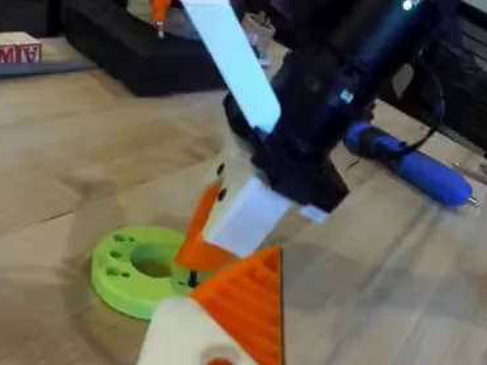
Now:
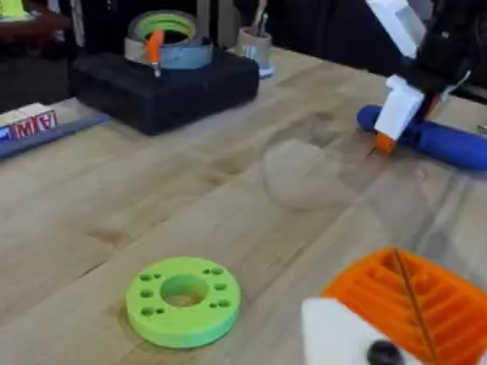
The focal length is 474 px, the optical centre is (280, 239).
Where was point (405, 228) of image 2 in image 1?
[376, 243]
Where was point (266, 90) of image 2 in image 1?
hidden
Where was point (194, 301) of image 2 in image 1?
[164, 274]
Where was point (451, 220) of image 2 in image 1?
[418, 245]
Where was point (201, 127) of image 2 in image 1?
[191, 99]
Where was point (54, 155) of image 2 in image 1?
[32, 91]
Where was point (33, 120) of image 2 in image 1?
[16, 49]
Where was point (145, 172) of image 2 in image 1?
[127, 131]
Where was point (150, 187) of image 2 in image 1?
[131, 146]
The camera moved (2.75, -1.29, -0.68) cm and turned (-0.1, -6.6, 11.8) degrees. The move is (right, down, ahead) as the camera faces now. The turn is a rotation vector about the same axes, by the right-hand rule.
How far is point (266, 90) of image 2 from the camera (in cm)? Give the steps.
Same point in image 1: hidden, so can't triangulate
Depth by eye ≈ 82.7 cm
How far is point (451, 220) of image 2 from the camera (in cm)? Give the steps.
Same point in image 1: (418, 245)
Lens distortion: small
With the camera's turn undone = (418, 245) rotated by (0.1, 6.6, -11.8) degrees = (477, 209)
Disparity in x = 477 - 451 = 26 px
Pixels from centre = 477 - 280 = 197 px
Depth = (focal length * move right - pixels from centre * move ahead) / disparity = (474 * 2.75 - 197 * (-0.68)) / 26 = (1303.5 - (-133.96)) / 26 = 1437.46 / 26 = 55.3 cm
